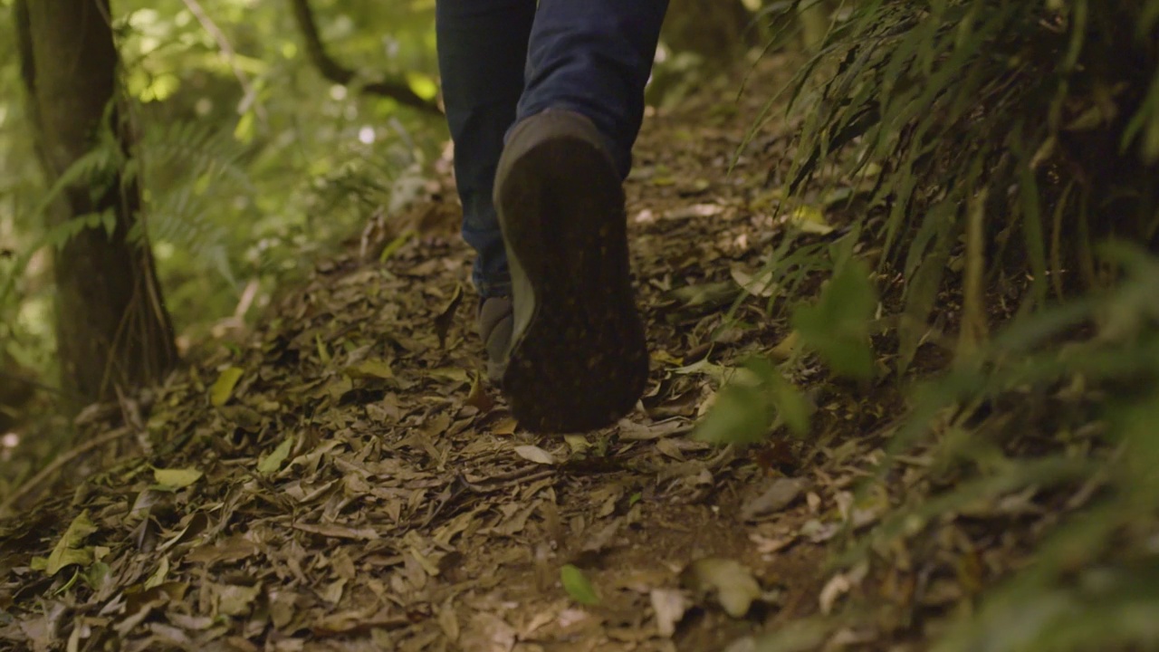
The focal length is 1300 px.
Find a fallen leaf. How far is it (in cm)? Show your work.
Location: (338, 532)
Endpoints: (293, 525), (378, 536)
Apparent span = √((378 - 293)² + (536 - 525)²) = 86 px
Actual span ≈ 7.8 cm
Distance from the camera = focal length × actual span / apparent span = 1300 × 7.8 / 86 = 117.9 cm
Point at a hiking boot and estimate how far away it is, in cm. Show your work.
Location: (567, 279)
Endpoints: (553, 110), (580, 429)
Apparent span = √((580 - 553)² + (429 - 110)²) = 320 px
Actual span ≈ 26.6 cm
Distance from the camera = focal length × actual span / apparent span = 1300 × 26.6 / 320 = 108.1 cm
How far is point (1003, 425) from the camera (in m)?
0.958
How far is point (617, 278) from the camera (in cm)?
108.7
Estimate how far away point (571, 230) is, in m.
1.057
